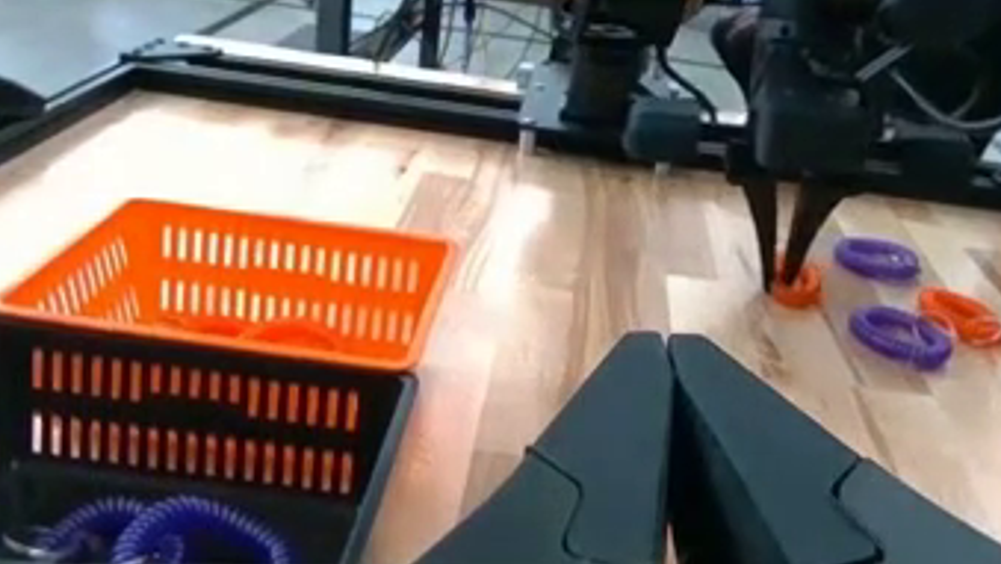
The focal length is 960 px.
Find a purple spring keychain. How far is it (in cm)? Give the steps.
Position in the image: (896, 332)
Edge pixels: (851, 316), (950, 354)
Apparent size = sqrt((950 - 851)**2 + (354 - 316)**2) = 106 px
Physical size ~ 5.7 cm
Depth = focal length * physical size / apparent size = 960 * 5.7 / 106 = 51.6 cm
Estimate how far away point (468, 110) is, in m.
0.77
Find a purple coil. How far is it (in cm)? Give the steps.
Position in the image: (187, 530)
Edge pixels: (125, 530), (273, 533)
Apparent size = sqrt((273 - 125)**2 + (533 - 530)**2) = 148 px
Physical size ~ 4.5 cm
Depth = focal length * physical size / apparent size = 960 * 4.5 / 148 = 29.2 cm
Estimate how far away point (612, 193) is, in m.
0.69
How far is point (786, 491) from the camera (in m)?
0.07
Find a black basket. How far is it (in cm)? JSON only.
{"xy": [42, 417], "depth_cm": 34.3}
